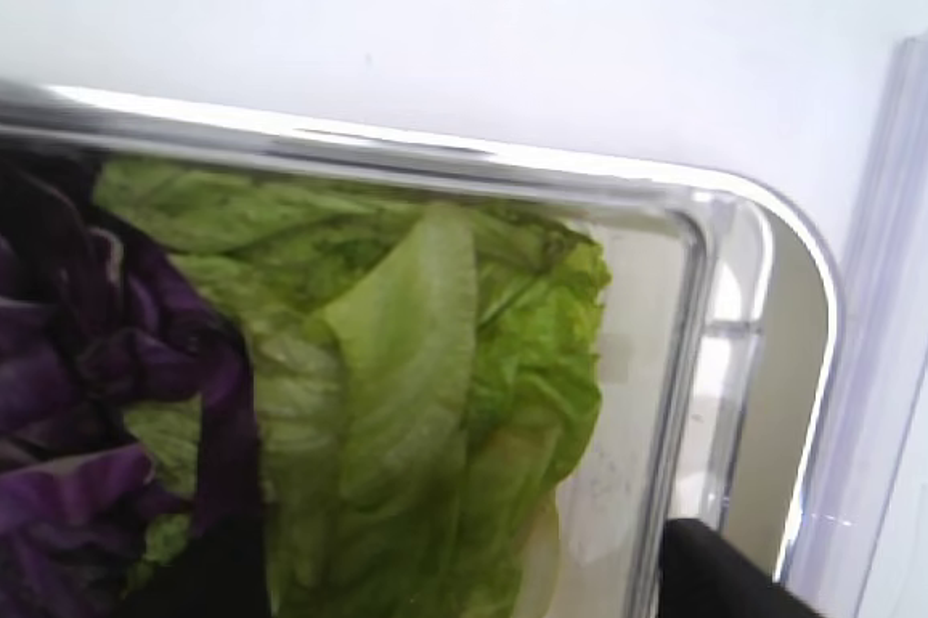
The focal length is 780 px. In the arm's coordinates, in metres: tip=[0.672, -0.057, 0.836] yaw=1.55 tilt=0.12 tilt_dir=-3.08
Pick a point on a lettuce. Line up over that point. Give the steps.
Lettuce: at (413, 483)
Going straight down, the gripper lands at: (462, 513)
Error right in the picture ≈ -0.009 m
Error up in the picture ≈ 0.006 m
Picture right, in the arm's axes = (cos(yaw), sin(yaw)) = (cos(1.55), sin(1.55)) = (0.021, 1.000)
Picture up, in the arm's axes = (-sin(yaw), cos(yaw)) = (-1.000, 0.021)
Move = error right × picture right + error up × picture up = -0.009 × (0.021, 1.000) + 0.006 × (-1.000, 0.021) = (-0.006, -0.009) m
New position = tip + move = (0.672, -0.057) + (-0.006, -0.009) = (0.666, -0.066) m
Length of the move = √((-0.006)² + (-0.009)²) = 0.011 m
Lined up before moving (within 0.02 m)? 0.011 < 0.02, so yes
